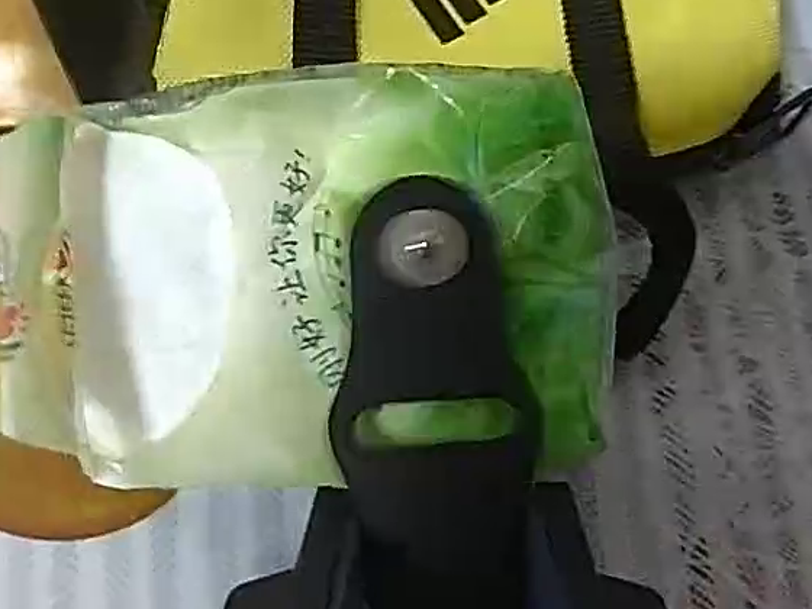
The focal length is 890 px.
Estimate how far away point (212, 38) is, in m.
0.133
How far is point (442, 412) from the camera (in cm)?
11.1
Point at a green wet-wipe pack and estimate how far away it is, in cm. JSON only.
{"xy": [177, 234], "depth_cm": 11.2}
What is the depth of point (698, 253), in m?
0.153
